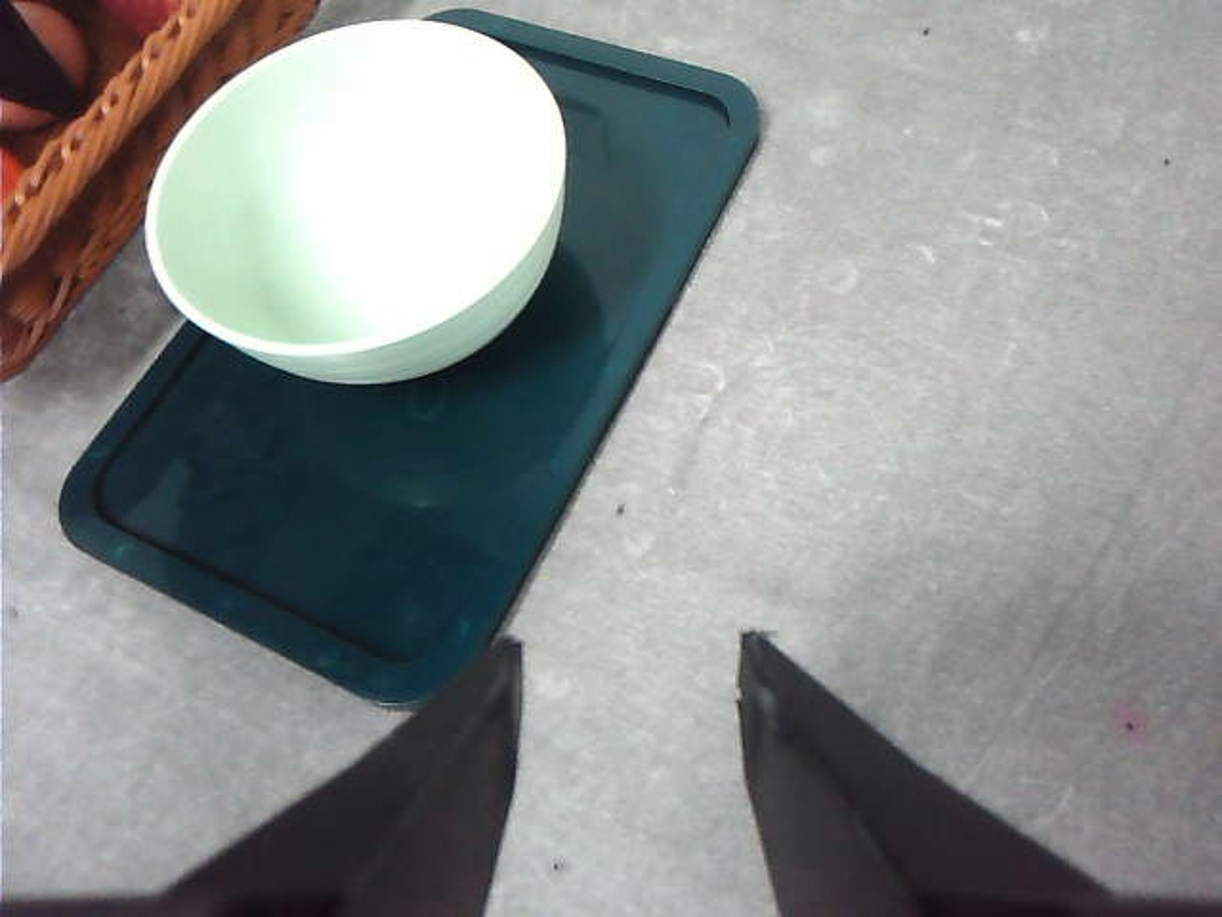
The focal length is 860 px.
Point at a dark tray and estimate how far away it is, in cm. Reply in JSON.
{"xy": [358, 526], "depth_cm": 28.6}
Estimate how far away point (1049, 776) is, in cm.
23.9
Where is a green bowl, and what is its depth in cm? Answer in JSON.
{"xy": [358, 205], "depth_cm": 32.3}
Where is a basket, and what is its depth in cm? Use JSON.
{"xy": [104, 170], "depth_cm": 31.6}
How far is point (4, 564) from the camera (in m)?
0.297
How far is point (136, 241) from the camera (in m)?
0.352
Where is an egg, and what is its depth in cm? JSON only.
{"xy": [23, 119], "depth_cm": 35.4}
